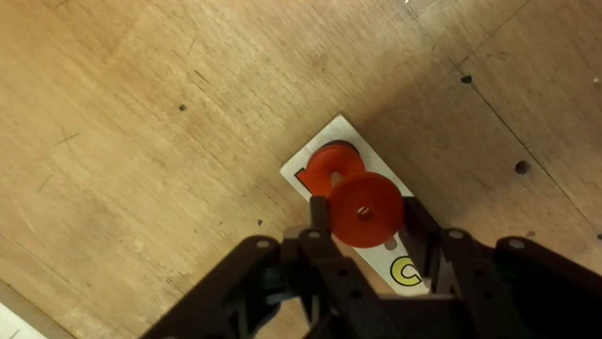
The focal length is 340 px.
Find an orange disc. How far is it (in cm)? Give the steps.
Pixel: (364, 198)
Endpoints: (360, 173), (372, 247)
Span in the image = √((372 − 360)² + (247 − 173)²) = 75 px
Real span ≈ 3.5 cm
Distance = focal length × real span / span in the image = 340 × 3.5 / 75 = 15.9 cm
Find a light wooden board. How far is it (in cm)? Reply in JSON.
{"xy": [389, 262], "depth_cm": 24.6}
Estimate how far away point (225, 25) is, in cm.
21.0
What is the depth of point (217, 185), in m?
0.238
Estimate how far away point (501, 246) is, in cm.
11.9
